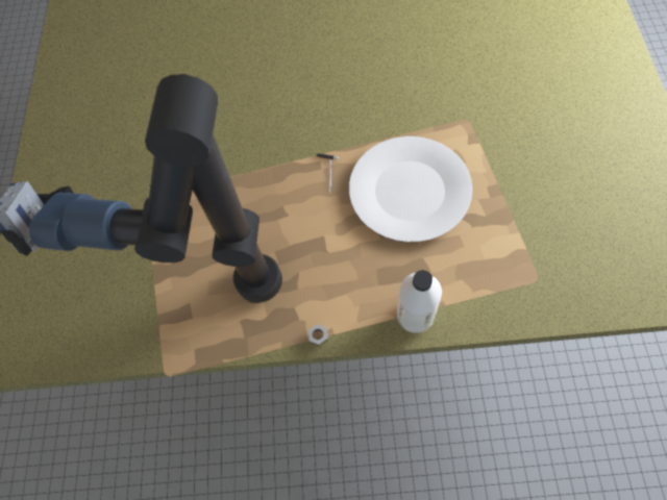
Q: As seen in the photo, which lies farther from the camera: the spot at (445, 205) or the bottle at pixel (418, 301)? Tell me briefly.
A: That's the spot at (445, 205).
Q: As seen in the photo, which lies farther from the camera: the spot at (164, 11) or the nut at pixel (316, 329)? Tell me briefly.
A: That's the spot at (164, 11).
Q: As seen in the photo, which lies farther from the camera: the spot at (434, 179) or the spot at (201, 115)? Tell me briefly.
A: That's the spot at (434, 179).
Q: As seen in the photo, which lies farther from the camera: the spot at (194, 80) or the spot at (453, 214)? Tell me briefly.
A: That's the spot at (453, 214).
